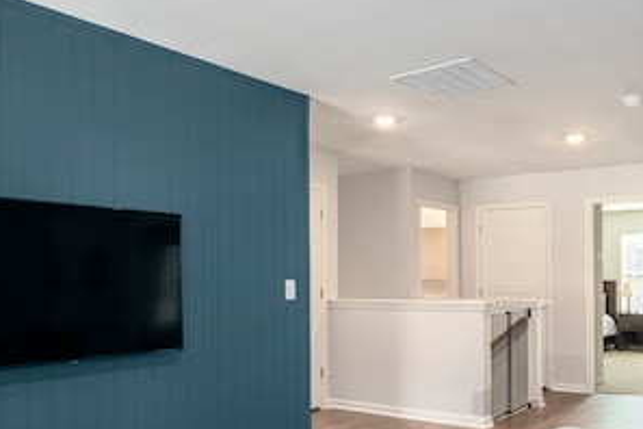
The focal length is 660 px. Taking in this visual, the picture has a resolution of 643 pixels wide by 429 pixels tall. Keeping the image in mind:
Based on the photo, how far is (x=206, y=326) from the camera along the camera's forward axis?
12.2ft

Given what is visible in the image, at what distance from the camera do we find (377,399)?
5832 millimetres

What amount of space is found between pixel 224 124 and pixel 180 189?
20.2 inches

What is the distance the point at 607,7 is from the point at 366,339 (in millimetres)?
3727

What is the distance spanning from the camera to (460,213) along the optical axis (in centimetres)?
801

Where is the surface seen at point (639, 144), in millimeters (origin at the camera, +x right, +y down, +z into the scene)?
(2878, -624, 5782)

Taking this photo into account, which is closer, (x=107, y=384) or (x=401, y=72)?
(x=107, y=384)

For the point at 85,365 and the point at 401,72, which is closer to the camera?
the point at 85,365

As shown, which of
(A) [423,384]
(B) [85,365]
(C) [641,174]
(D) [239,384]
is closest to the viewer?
(B) [85,365]

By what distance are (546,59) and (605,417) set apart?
3.38 metres

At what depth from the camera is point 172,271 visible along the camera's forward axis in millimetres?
3506

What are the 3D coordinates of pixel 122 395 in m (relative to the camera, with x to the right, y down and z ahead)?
(-0.99, 0.91, 3.30)

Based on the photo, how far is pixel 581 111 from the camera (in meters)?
4.75

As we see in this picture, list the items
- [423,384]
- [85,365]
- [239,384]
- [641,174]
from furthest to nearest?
[641,174]
[423,384]
[239,384]
[85,365]

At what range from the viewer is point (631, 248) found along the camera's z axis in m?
10.9

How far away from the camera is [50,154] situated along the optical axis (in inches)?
124

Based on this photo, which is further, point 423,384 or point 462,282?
point 462,282

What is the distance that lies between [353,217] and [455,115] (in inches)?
113

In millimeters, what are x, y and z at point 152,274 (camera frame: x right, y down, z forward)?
(-850, 316, 3412)

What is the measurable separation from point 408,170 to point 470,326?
7.57 ft

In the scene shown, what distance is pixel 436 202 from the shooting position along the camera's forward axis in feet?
24.9

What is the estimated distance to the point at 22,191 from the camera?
120 inches

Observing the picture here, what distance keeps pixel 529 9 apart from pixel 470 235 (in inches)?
200
